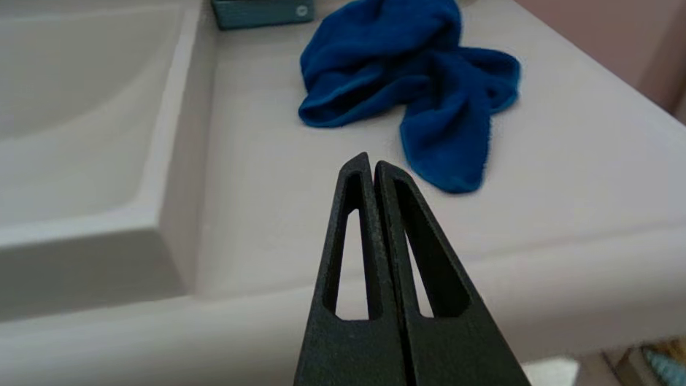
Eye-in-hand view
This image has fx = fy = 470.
Q: Tell me the distance between the spot at 256,274 and the towel @ 410,66. Measure in cm. Answer in a sentence.
A: The segment joining the spot at 256,274 and the towel @ 410,66 has a length of 19.6 centimetres.
Q: Camera distance of the spot at 601,201 in cm? Answer in a sentence.
A: In camera coordinates, the spot at 601,201 has a depth of 30.9 centimetres.
Q: Next, the distance between the spot at 163,175 and the spot at 259,58. Measure in cm. Answer in a sentence.
A: In the real scene, the spot at 163,175 and the spot at 259,58 are separated by 25.9 centimetres, point to point.
